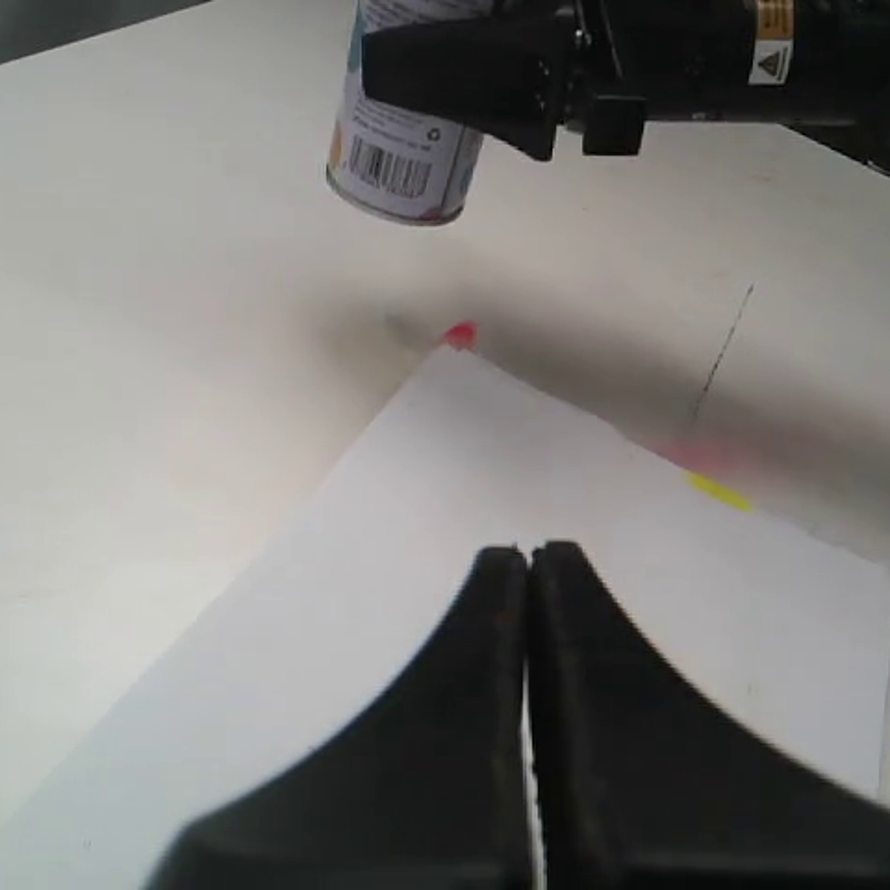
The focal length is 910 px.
Question: Is the paper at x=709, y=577 within a radius of 18 cm around the gripper fingertips?
Answer: No.

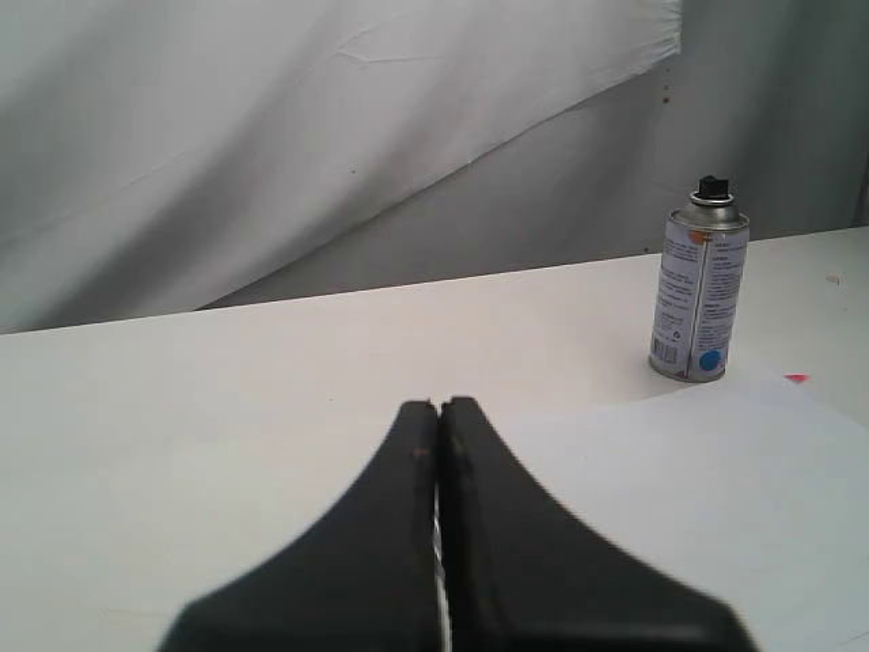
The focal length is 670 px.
Question: Is the can within a radius of 80 cm around the gripper fingertips?
Answer: Yes.

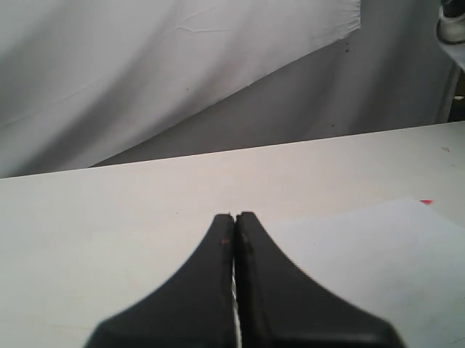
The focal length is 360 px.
Question: Is the paper at x=378, y=247 within a radius of 17 cm around the gripper fingertips?
Answer: No.

